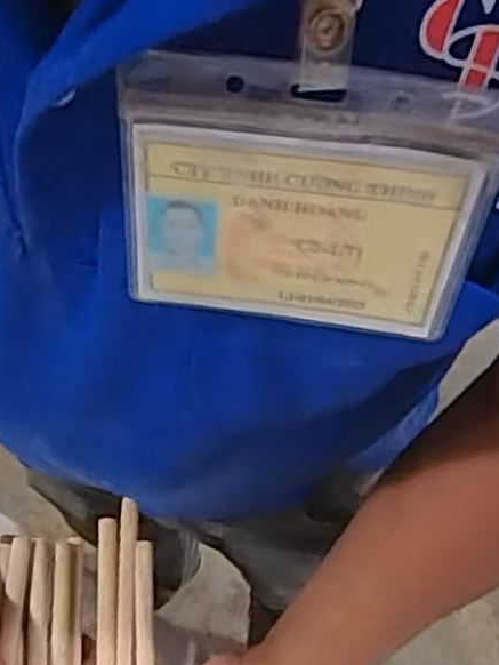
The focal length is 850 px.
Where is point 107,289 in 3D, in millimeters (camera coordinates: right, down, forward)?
(-48, -13, 288)

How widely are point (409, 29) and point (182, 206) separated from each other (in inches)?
2.93

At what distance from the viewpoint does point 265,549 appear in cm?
65.4

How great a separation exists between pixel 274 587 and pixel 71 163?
0.537 metres

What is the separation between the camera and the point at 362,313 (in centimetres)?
26.4

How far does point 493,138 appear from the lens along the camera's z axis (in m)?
0.218

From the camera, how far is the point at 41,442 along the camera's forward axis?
404 mm

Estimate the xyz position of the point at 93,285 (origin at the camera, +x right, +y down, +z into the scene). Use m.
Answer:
(-0.053, -0.015, 0.290)

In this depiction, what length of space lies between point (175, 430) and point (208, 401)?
0.034 m

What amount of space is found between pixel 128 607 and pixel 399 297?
1.189ft

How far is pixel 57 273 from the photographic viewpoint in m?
0.294

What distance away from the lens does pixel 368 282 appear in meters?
0.254

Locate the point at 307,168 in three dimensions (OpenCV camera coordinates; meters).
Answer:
(0.015, -0.042, 0.230)

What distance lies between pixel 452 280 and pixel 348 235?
0.113 ft

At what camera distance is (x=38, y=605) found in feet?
1.718

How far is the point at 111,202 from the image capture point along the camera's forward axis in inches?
9.66

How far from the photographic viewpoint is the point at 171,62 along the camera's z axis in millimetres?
211
